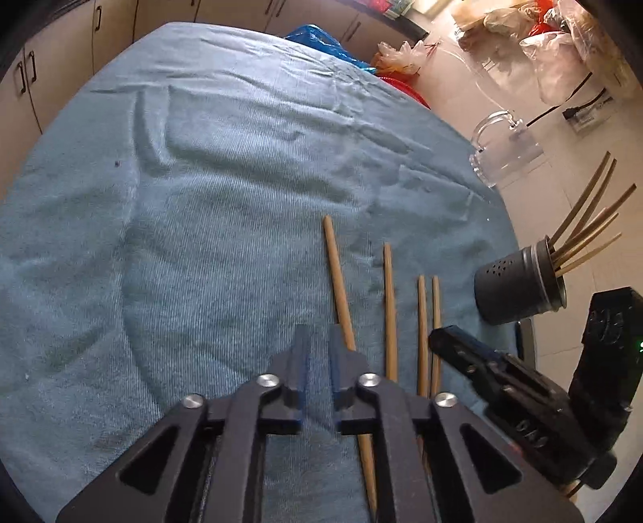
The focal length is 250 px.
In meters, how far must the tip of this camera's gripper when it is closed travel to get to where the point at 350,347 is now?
0.03

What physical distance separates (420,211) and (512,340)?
23.4 cm

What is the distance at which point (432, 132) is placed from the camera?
0.34 m

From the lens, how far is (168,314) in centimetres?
10.8

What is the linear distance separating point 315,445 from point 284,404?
7.3 centimetres

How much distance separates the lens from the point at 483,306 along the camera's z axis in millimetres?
226

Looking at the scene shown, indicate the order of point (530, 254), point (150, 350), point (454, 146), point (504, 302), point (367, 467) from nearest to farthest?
point (150, 350), point (367, 467), point (530, 254), point (504, 302), point (454, 146)

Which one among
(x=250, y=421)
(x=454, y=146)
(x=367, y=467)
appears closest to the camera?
(x=250, y=421)

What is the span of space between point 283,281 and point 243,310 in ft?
0.10

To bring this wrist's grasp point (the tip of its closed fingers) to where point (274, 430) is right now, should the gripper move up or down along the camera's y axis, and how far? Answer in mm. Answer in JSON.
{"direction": "down", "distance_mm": 18}

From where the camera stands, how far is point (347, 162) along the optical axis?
0.20 m

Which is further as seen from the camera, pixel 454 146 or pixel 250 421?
pixel 454 146

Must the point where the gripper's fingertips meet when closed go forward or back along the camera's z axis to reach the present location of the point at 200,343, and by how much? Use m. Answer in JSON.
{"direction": "back", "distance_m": 0.019}

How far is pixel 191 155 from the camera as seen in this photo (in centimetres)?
14.0

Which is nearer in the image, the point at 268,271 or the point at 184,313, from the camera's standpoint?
the point at 184,313

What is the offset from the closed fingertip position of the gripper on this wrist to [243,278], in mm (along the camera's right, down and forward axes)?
(-42, -29, 2)

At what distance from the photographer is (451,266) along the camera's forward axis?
22.6cm

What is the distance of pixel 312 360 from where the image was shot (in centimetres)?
13.5

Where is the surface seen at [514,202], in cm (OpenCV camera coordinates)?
(51.0, -17.1, 48.1)

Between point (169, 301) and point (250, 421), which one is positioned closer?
point (250, 421)

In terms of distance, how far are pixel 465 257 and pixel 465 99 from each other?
29.80 inches

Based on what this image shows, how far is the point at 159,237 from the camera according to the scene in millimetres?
116

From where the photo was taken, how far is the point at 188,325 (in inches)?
4.37

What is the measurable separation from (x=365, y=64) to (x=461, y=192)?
18.24 inches

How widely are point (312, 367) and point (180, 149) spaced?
0.549 feet

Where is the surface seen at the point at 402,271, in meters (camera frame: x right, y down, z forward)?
(0.066, 0.003, 0.189)

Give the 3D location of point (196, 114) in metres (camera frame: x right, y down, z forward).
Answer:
(-0.098, -0.123, 0.152)
